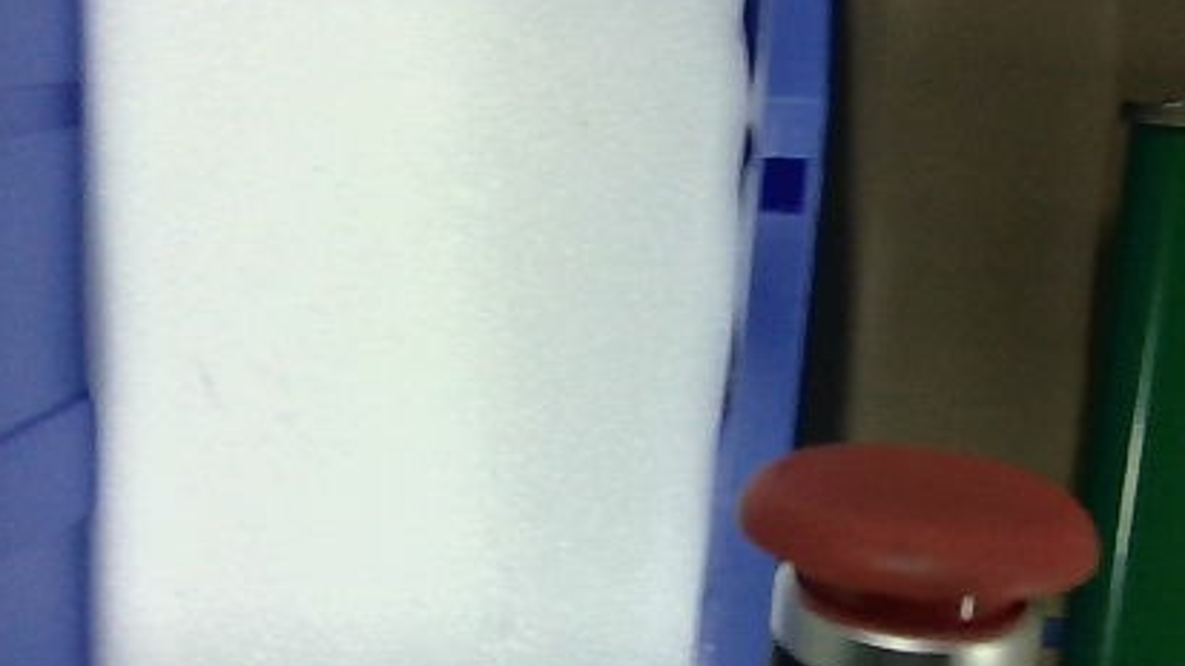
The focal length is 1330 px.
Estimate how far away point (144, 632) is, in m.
0.371
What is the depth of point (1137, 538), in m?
0.333
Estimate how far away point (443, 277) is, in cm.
35.4
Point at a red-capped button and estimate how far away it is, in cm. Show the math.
Location: (902, 535)
Edges: (748, 531), (1098, 547)
Size in the image = √((1098 - 748)² + (547 - 531)²) = 350 px
True size ≈ 3.5 cm
Depth = focal length · true size / size in the image = 1330 · 3.5 / 350 = 13.3 cm
